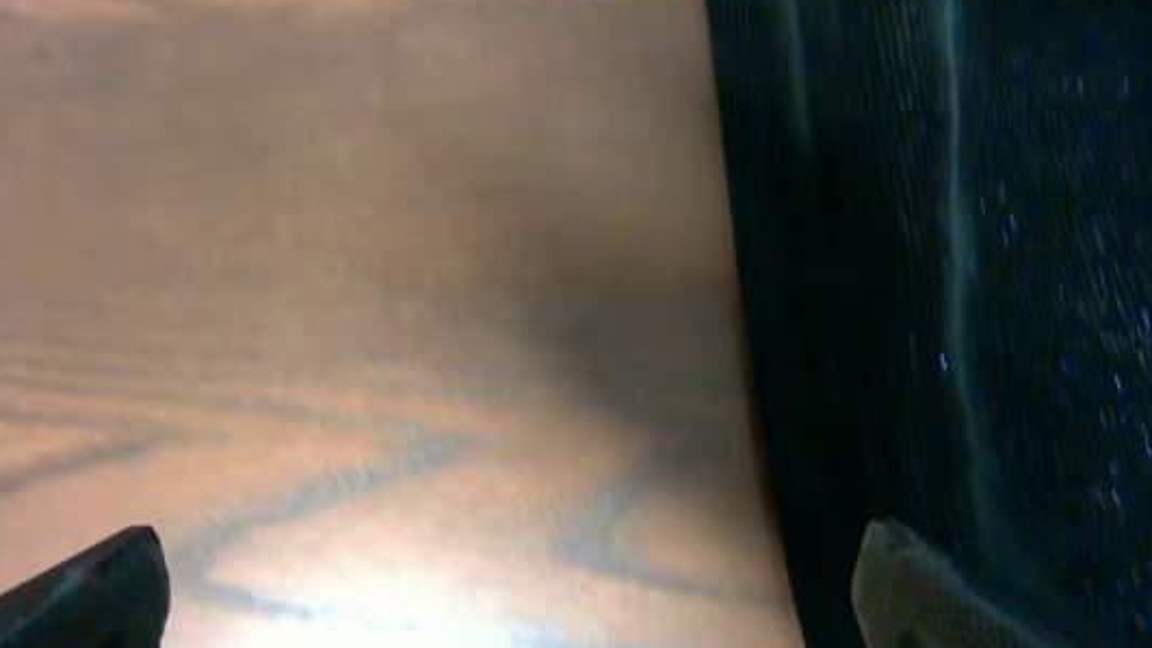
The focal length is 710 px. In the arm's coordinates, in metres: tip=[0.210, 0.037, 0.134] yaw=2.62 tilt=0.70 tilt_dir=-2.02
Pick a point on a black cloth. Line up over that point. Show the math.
Black cloth: at (880, 371)
Where the gripper would land: (534, 542)
Error right in the image ≈ 0.119 m
Error up in the image ≈ 0.057 m
Image right, in the arm's axes = (cos(yaw), sin(yaw)) = (cos(2.62), sin(2.62)) = (-0.867, 0.498)
Image up, in the arm's axes = (-sin(yaw), cos(yaw)) = (-0.498, -0.867)
Move = error right × image right + error up × image up = 0.119 × (-0.867, 0.498) + 0.057 × (-0.498, -0.867) = (-0.132, 0.010) m
New position = tip + move = (0.210, 0.037) + (-0.132, 0.010) = (0.078, 0.047) m
Distance to move = √((-0.132)² + 0.010²) = 0.132 m
Lined up before moving (within 0.02 m)? 0.132 ≥ 0.02, so no
